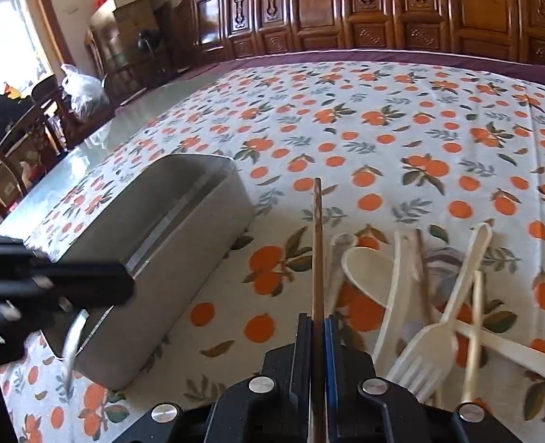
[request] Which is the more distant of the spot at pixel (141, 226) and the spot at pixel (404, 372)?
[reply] the spot at pixel (141, 226)
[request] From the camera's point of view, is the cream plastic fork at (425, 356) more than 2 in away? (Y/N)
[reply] Y
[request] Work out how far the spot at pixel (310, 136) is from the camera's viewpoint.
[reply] ~14.3 in
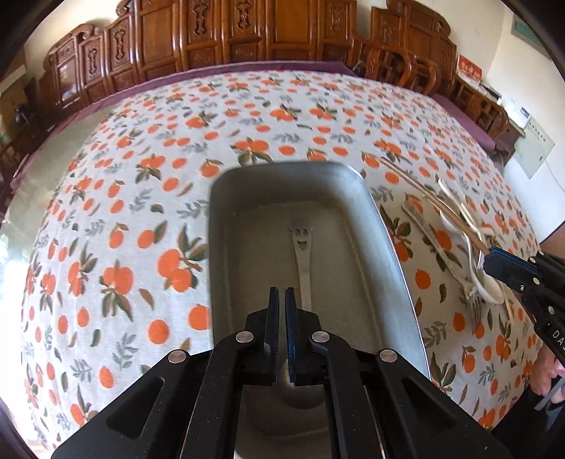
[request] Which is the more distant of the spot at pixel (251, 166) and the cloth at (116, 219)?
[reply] the cloth at (116, 219)
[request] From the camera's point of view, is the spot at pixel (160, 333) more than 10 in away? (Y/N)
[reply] N
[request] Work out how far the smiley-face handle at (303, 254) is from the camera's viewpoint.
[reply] ~7.2 in
